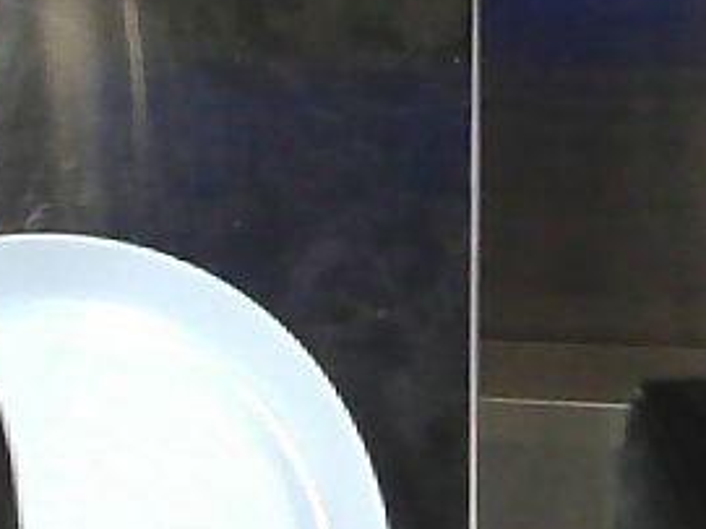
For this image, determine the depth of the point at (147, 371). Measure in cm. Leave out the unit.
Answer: 32.8
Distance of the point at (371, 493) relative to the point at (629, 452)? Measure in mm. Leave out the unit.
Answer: 182
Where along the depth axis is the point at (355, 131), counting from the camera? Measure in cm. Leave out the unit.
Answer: 36.8
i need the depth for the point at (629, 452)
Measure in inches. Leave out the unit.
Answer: 4.4
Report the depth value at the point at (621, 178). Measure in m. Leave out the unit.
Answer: 0.855
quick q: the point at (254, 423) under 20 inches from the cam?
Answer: Yes
